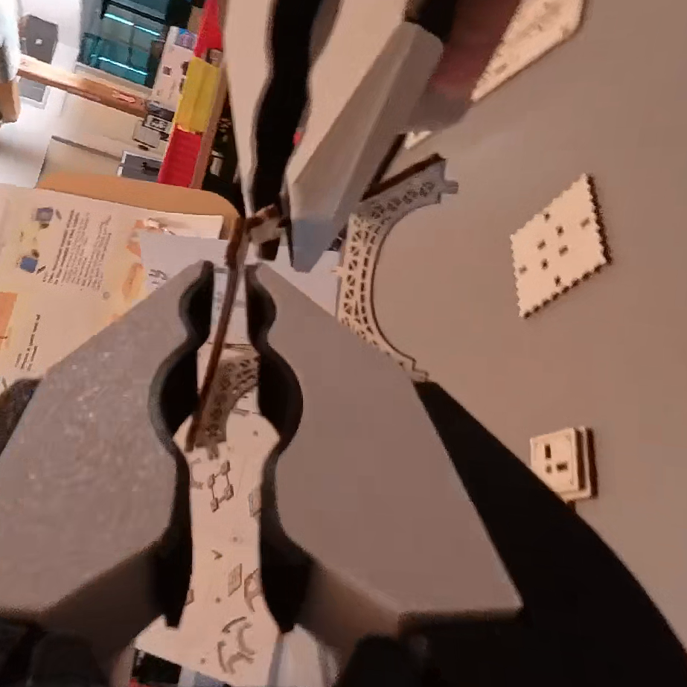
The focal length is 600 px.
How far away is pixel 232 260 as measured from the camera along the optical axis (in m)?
0.152

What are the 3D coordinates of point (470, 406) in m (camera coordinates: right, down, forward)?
(0.056, 0.030, 0.311)

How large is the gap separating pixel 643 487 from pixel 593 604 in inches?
6.31

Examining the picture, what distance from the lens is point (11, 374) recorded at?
0.527m

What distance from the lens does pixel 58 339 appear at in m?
0.530

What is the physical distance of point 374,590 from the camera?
0.224 ft

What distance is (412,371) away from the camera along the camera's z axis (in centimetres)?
36.2

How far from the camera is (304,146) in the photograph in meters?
0.148

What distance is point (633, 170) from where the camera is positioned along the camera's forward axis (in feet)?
0.851

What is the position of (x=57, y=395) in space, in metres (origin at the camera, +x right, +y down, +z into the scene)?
(-0.045, 0.008, 0.086)

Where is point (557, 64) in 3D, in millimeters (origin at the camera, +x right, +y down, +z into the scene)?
(101, -140, 325)

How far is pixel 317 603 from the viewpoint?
0.071 metres

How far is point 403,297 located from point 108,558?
35.3cm

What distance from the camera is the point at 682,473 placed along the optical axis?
0.677ft
